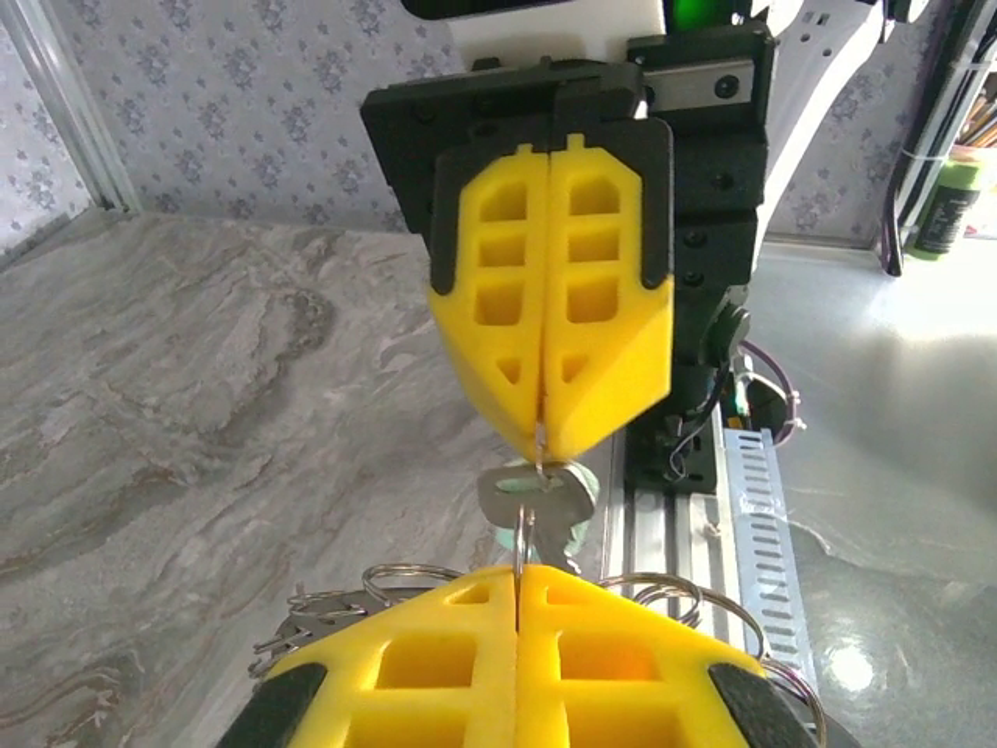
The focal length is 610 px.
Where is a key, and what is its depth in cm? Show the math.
Location: (563, 502)
Edge pixels: (479, 496), (583, 522)
Size in pixels = √((583 − 479)² + (522 − 496)²) = 107 px
Actual size ≈ 2.3 cm
Distance = focal length × actual size ÷ size in pixels = 610 × 2.3 ÷ 107 = 13.1 cm
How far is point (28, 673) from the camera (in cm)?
36.6
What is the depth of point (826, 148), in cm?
67.0
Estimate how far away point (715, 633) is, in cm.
38.3
